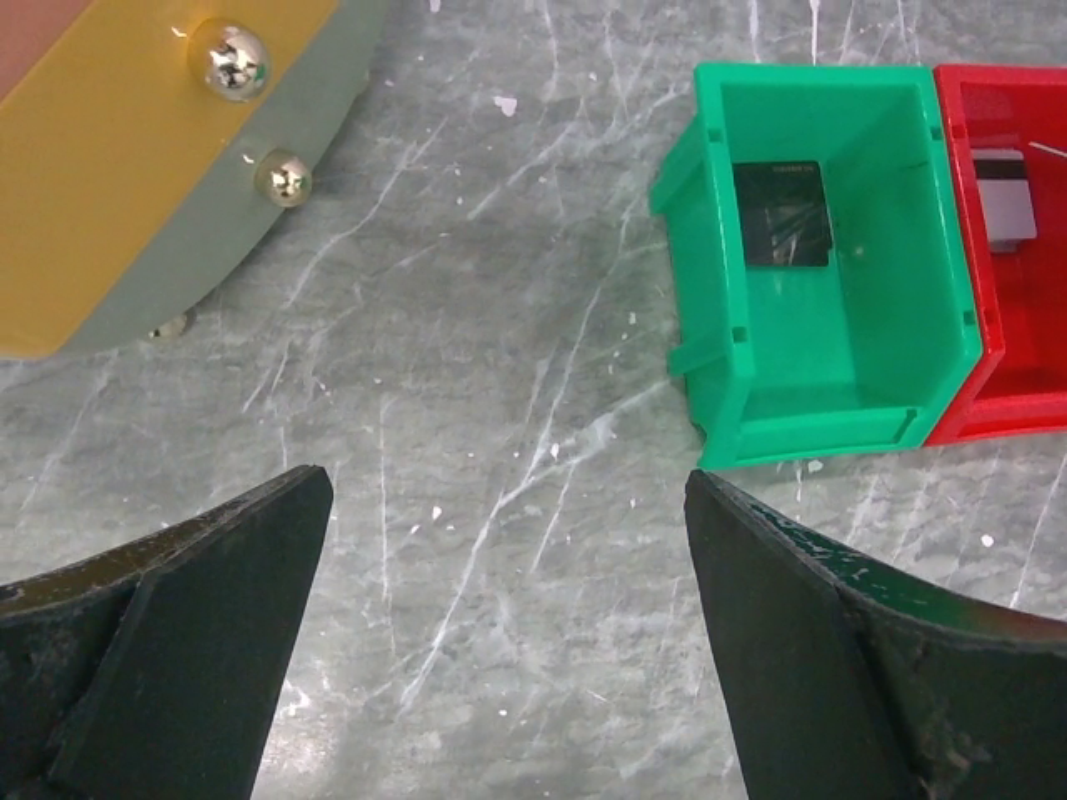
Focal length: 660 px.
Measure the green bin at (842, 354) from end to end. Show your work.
Physical size ≈ 18.2 cm
Endpoints: (792, 67), (837, 453)
Size in pixels = √((837 − 792)² + (453 − 67)²) = 389 px
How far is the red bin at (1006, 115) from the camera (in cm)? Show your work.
Physical size ≈ 18.0 cm
Endpoints: (996, 67), (996, 435)
Size in pixels = 435 − 67 = 368 px
Distance = focal length × physical size ÷ size in pixels = 660 × 18.0 ÷ 368 = 32.3 cm
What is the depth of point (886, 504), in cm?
35.9
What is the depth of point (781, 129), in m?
0.332
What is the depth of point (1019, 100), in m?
0.327
